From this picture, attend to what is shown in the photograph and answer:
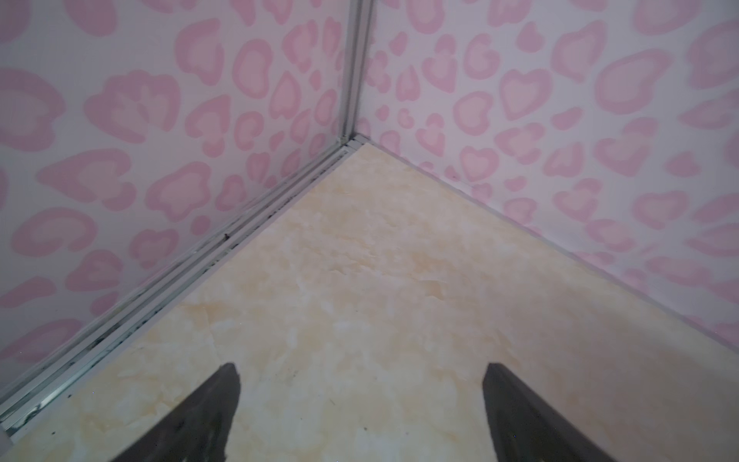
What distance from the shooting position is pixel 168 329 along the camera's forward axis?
300 millimetres

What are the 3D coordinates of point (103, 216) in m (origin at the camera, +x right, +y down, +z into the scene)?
(-0.301, -0.014, 0.299)

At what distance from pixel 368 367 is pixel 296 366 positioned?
0.085m

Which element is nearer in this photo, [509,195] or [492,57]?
[492,57]

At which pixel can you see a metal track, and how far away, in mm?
(224, 256), 367 mm

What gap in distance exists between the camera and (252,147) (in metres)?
0.431

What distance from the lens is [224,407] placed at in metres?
0.085

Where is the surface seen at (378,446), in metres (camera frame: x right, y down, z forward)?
(0.017, 0.214, 0.272)

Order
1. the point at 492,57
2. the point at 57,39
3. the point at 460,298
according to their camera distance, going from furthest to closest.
the point at 492,57 → the point at 460,298 → the point at 57,39

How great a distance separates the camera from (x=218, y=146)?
14.86 inches

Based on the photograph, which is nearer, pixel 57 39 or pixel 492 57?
pixel 57 39

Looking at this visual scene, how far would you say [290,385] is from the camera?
0.289m

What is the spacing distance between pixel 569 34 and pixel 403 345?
0.456 m

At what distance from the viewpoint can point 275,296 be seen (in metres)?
0.343

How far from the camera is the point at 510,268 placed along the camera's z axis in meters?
0.433

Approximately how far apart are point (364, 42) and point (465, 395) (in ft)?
1.866

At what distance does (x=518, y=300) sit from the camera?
1.308ft

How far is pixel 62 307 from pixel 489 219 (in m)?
0.632
